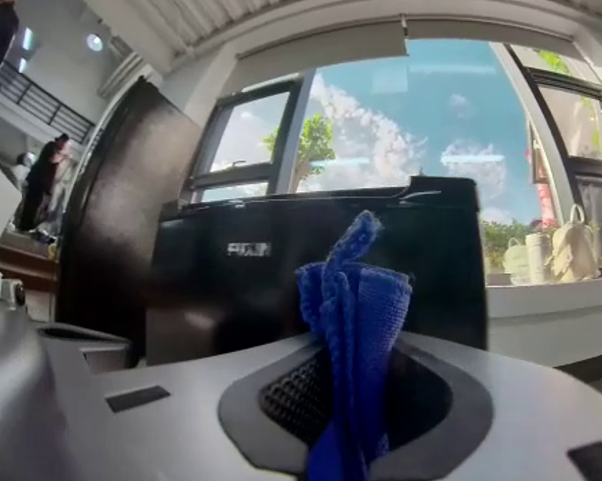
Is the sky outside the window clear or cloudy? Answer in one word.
Cloudy
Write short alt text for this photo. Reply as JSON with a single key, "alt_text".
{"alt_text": "A blue cloth held upright in front of a black panel, with large windows and a cloudy sky behind."}
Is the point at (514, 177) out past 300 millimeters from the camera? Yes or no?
Yes
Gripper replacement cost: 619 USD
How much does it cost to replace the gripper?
619 USD
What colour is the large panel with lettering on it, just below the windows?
The large panel is black.
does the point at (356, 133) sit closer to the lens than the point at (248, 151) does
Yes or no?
Yes
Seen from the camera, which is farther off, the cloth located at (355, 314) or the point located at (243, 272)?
point located at (243, 272)
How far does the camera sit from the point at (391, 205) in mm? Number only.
156
